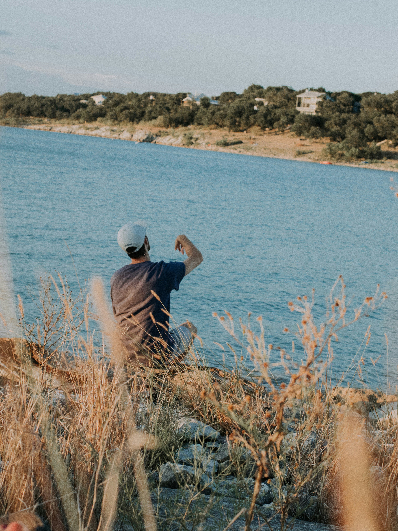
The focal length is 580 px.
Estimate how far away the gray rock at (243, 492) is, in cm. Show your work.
Edge pixels: (208, 485), (272, 500)
Real size ≈ 33.2 cm
Size in the image = sqrt((272 - 208)^2 + (500 - 485)^2) = 66 px
Distance from the camera = focal length * real size / size in the image = 580 * 33.2 / 66 = 291.8 cm
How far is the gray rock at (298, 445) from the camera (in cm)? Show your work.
Edge pixels: (281, 444), (316, 442)
Real size ≈ 19.7 cm
Size in the image = sqrt((316 - 281)^2 + (444 - 442)^2) = 35 px
Distance from the camera = focal length * real size / size in the image = 580 * 19.7 / 35 = 326.5 cm
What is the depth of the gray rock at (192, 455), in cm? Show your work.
Edge pixels: (174, 454), (210, 454)
Real size ≈ 20.9 cm
Size in the image = 210 - 174 = 36 px
Distance from the camera = focal length * real size / size in the image = 580 * 20.9 / 36 = 336.7 cm
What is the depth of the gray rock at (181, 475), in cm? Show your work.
Edge pixels: (158, 473), (210, 481)
Real size ≈ 27.1 cm
Size in the image = sqrt((210 - 158)^2 + (481 - 473)^2) = 53 px
Distance from the camera = focal length * real size / size in the image = 580 * 27.1 / 53 = 296.6 cm
